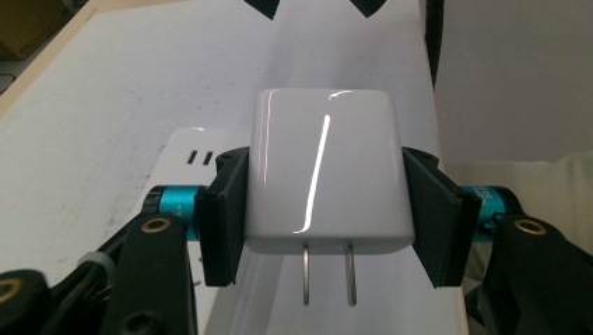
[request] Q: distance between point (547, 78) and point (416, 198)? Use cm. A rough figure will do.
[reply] 108 centimetres.
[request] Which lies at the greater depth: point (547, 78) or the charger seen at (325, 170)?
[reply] Point (547, 78).
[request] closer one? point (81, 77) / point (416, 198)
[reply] Point (416, 198).
